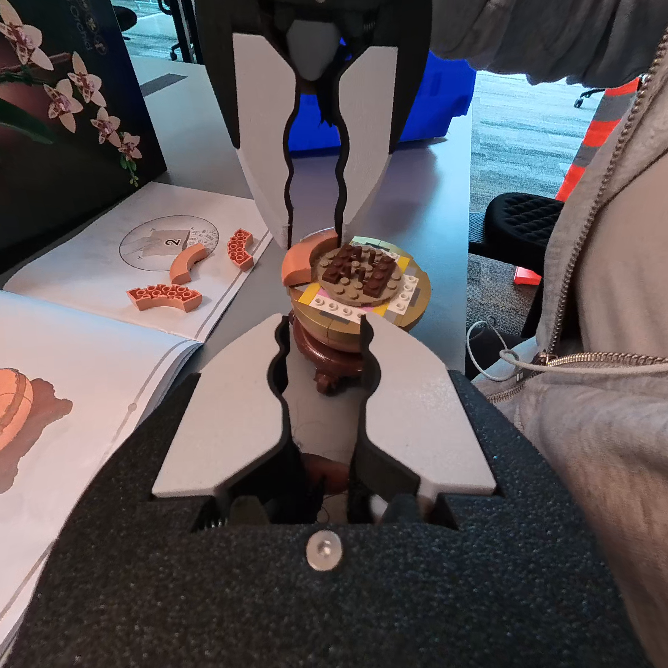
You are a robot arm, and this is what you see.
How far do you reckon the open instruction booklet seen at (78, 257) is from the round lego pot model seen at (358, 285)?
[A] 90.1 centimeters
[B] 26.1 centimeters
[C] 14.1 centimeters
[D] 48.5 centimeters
[B] 26.1 centimeters
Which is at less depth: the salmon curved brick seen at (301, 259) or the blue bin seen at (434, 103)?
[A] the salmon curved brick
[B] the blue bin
[A] the salmon curved brick
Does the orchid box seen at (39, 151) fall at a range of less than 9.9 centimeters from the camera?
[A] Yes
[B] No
[B] No
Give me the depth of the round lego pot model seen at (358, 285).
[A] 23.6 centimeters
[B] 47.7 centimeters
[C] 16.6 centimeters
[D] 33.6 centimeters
[C] 16.6 centimeters
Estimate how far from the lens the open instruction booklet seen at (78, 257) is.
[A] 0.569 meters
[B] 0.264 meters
[B] 0.264 meters
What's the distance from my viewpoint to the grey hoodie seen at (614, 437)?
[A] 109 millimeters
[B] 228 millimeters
[A] 109 millimeters
